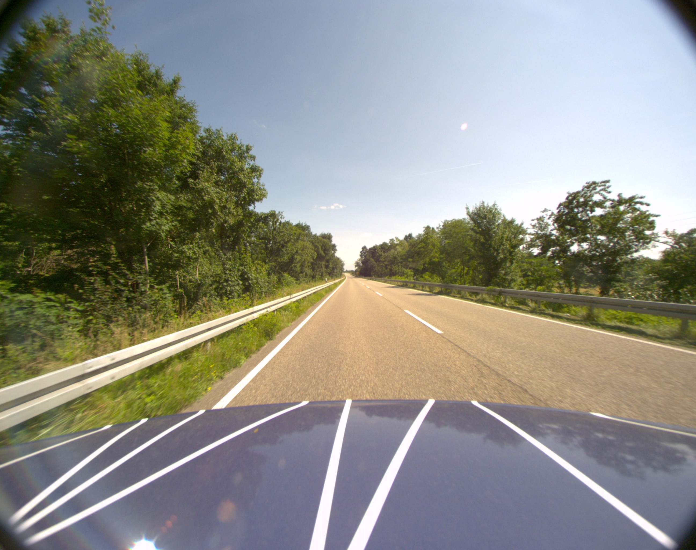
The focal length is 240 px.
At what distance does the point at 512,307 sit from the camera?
1093 centimetres

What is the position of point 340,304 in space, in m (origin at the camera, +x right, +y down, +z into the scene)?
(-0.50, 1.53, 13.80)

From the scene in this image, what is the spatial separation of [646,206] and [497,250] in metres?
7.13

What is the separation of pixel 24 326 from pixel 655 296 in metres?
22.2

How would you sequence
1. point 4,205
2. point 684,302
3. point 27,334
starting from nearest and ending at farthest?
point 27,334 < point 4,205 < point 684,302

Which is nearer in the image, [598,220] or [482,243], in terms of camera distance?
[598,220]

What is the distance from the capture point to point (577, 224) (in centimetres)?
1242

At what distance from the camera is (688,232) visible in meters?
11.5

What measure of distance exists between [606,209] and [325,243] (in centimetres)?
6161

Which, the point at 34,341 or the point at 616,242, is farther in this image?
the point at 616,242

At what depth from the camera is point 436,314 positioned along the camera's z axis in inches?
390

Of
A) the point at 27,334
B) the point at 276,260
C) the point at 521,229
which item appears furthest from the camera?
the point at 276,260

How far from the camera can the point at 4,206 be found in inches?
256

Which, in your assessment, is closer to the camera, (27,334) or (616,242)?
(27,334)

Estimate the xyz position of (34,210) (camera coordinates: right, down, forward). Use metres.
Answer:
(-9.17, -1.97, 7.13)

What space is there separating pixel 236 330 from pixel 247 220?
835 centimetres

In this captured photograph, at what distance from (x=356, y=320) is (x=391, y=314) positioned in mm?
1794

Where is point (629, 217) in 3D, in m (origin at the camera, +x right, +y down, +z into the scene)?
(13.11, -2.83, 11.46)

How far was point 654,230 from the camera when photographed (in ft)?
33.6

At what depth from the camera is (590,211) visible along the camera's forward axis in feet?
41.7

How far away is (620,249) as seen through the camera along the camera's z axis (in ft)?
40.3

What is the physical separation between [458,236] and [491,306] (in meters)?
18.2

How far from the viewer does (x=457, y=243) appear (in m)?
26.4
